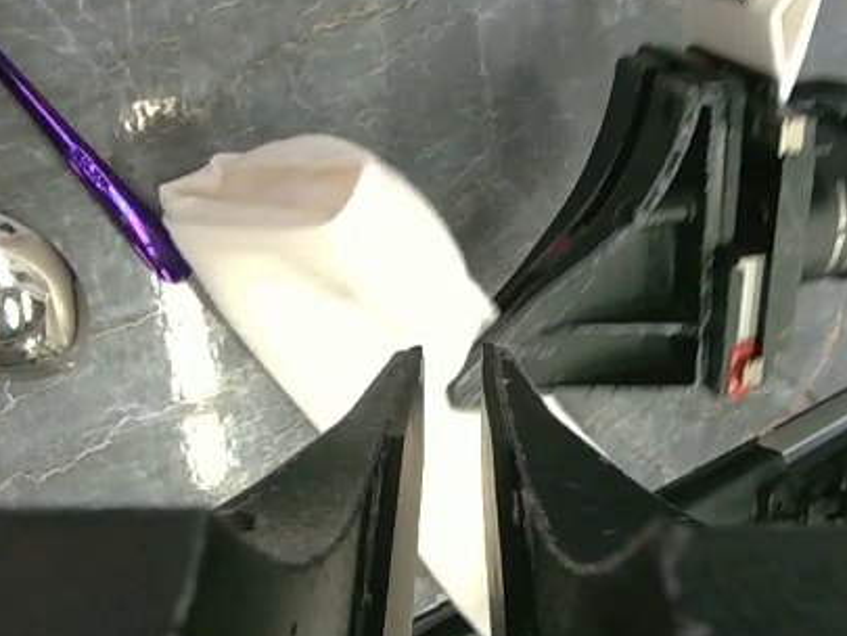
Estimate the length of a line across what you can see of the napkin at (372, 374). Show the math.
Real span ≈ 6.5 cm
Edge pixels: (313, 422), (479, 288)
Apparent span = √((479 − 313)² + (422 − 288)²) = 213 px
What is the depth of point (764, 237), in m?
0.241
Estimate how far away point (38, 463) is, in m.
0.244
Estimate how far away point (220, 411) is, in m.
0.276
